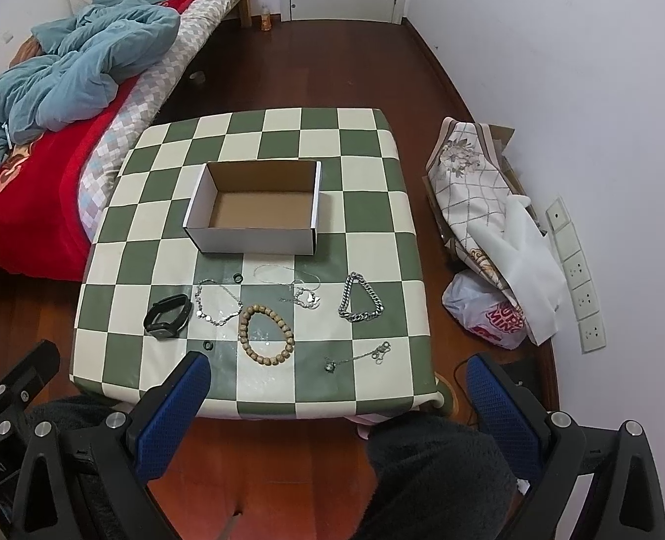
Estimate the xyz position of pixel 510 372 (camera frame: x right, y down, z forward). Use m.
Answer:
(0.541, 0.315, 0.777)

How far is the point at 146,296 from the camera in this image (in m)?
0.406

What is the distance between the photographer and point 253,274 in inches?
16.84

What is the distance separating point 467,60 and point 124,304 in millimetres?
1587

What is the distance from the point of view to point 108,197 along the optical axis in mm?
481

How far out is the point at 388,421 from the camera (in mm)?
459

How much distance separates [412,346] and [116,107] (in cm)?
88.2

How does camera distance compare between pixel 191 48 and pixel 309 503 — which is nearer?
pixel 309 503

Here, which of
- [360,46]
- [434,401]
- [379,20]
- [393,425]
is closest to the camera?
[434,401]

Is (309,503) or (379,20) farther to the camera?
(379,20)

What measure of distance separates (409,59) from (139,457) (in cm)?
209.1

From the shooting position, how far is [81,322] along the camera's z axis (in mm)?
378

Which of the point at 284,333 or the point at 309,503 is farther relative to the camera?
the point at 309,503

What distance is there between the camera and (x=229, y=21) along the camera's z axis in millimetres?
1712

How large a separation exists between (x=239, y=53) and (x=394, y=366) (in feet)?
6.650

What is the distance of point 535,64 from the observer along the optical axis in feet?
2.155

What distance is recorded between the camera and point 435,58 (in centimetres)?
142.1

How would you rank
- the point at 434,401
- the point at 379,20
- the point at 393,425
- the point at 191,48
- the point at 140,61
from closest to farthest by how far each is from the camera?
the point at 434,401, the point at 393,425, the point at 140,61, the point at 191,48, the point at 379,20

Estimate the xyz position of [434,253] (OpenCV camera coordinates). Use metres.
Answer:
(0.334, -0.053, 0.960)

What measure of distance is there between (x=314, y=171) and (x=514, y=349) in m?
0.819

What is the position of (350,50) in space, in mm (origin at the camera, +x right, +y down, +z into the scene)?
(103, -1384, 1549)

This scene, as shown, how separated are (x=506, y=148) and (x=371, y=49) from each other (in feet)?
3.994

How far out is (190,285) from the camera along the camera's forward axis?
1.369 feet
